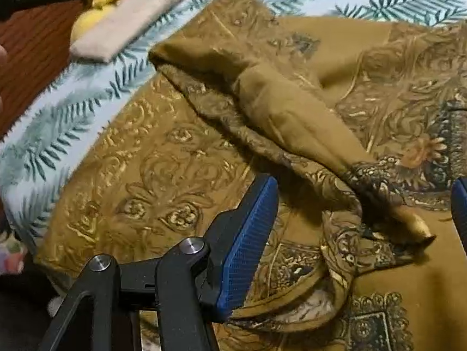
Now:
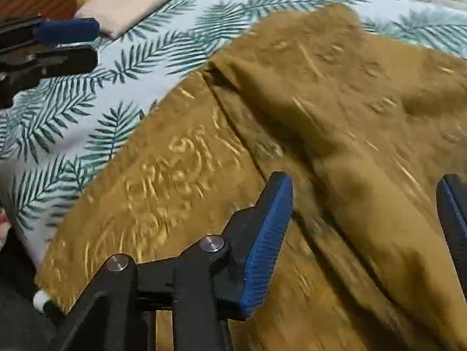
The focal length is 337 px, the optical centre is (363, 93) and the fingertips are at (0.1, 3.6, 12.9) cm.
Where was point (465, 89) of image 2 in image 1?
[428, 43]
